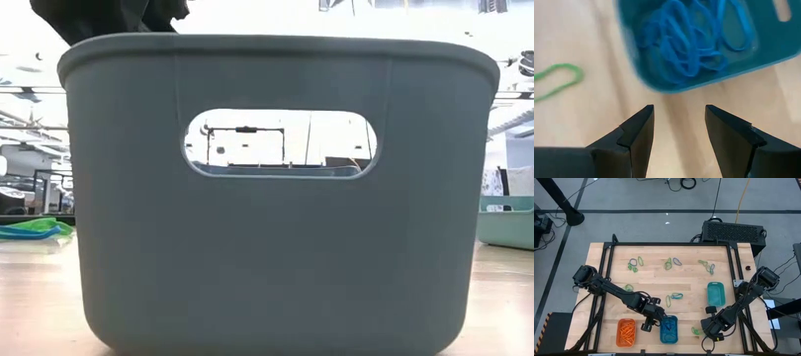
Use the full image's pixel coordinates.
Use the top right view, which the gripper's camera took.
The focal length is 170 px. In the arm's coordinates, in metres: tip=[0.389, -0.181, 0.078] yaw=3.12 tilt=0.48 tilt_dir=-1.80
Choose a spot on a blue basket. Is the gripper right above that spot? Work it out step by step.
Blue basket: at (788, 37)
Going straight down, the gripper lands at: (666, 111)
Error right in the image: about 0.109 m
Error up in the image: about 0.069 m
Image right, in the arm's axes = (cos(yaw), sin(yaw)) = (cos(3.12), sin(3.12)) = (-1.000, 0.022)
Image up, in the arm's axes = (-sin(yaw), cos(yaw)) = (-0.022, -1.000)
Move = error right * image right + error up * image up = 0.109 * (-1.000, 0.022) + 0.069 * (-0.022, -1.000) = (-0.111, -0.067) m
Target = tip + move = (0.389, -0.181) + (-0.111, -0.067) = (0.278, -0.248) m
Distance to move = sqrt((-0.111)^2 + (-0.067)^2) = 0.130 m
Lined up (within 0.02 m)? 0.130 >= 0.02, so no
